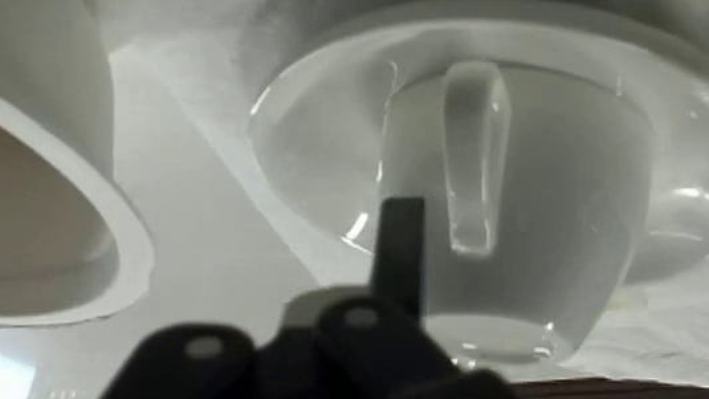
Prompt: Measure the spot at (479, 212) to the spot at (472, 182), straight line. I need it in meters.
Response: 0.006

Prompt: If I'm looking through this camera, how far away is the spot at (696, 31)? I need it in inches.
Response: 7.3

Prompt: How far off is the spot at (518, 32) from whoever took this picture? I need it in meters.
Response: 0.176

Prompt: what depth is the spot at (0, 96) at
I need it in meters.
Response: 0.157

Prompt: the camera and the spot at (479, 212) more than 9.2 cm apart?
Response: yes

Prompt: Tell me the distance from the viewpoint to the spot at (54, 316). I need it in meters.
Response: 0.243

